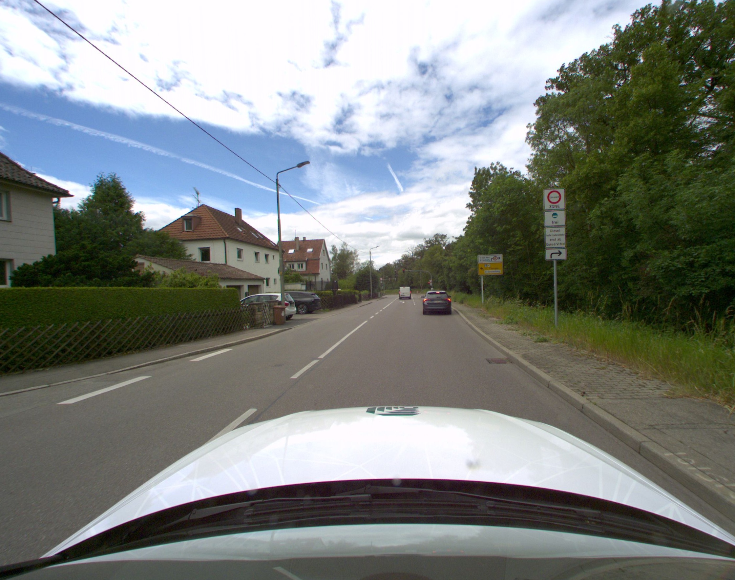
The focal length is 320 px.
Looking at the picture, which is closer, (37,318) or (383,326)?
(37,318)

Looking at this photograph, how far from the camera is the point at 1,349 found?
7.00 m

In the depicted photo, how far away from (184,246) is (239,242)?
186 inches

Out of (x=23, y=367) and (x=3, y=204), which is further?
(x=3, y=204)

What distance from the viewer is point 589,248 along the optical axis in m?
17.8

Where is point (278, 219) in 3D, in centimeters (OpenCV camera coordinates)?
(-455, -361, 1670)

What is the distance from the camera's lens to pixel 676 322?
11942 millimetres

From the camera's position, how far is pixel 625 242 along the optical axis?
16157mm

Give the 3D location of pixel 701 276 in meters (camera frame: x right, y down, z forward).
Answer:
(10.83, -0.45, 9.59)

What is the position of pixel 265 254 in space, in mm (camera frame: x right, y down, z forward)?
(-11909, -4110, 38369)

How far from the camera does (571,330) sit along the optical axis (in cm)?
725

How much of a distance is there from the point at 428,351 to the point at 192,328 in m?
8.25

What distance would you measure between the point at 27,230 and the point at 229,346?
12643 millimetres

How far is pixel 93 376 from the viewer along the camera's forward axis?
712 centimetres

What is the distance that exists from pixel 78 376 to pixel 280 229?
1106 centimetres

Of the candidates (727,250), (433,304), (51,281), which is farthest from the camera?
(433,304)

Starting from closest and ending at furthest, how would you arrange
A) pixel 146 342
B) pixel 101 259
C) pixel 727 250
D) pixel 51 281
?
pixel 727 250, pixel 146 342, pixel 51 281, pixel 101 259

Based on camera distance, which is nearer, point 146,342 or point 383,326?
point 146,342

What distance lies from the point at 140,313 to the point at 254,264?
27.1 m

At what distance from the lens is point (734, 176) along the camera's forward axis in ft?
23.3

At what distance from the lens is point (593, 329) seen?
6.40 metres

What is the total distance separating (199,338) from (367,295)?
39.7m

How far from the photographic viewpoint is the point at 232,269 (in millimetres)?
26868
